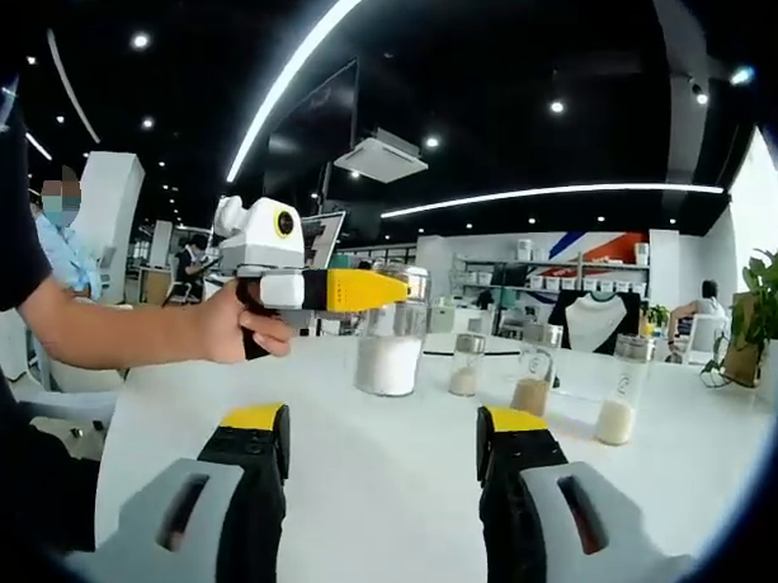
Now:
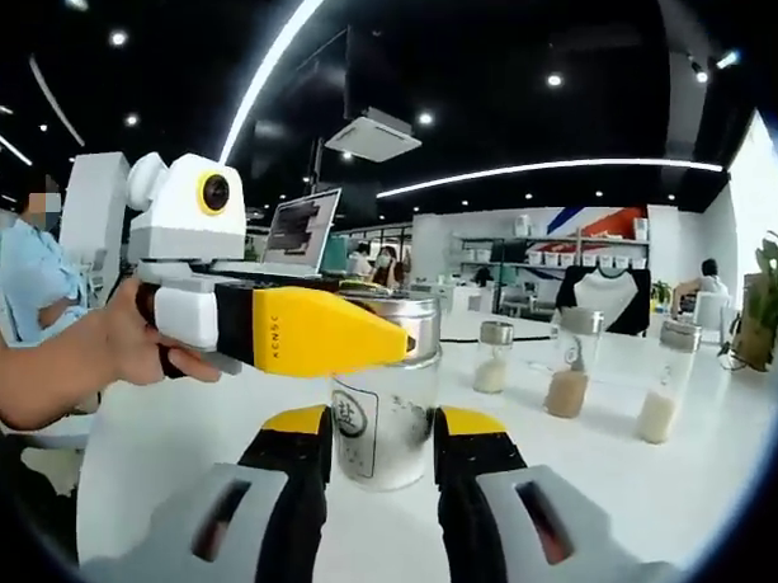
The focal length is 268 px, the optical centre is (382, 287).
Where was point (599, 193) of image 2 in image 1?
[601, 218]
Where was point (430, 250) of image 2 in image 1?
[434, 272]
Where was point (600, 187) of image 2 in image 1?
[603, 212]
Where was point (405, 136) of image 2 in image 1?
[412, 158]
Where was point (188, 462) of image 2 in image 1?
[202, 424]
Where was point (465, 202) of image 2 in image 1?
[469, 225]
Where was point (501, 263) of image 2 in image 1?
[502, 286]
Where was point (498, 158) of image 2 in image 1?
[501, 182]
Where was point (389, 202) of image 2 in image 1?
[393, 223]
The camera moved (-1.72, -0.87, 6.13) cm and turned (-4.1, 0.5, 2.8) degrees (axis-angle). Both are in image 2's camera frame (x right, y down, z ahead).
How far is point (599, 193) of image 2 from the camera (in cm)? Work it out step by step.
In image 1: (601, 218)
Lens distortion: too large to triangulate
Depth by eye: about 353.8 cm
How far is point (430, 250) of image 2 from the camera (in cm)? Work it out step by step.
In image 1: (434, 272)
Lens distortion: small
Without the rotation = (434, 272) rotated by (4.1, -0.5, -2.8) degrees = (431, 250)
Disparity in x = 431 - 430 = 1 px, too small to triangulate
Depth by eye: about 583.1 cm
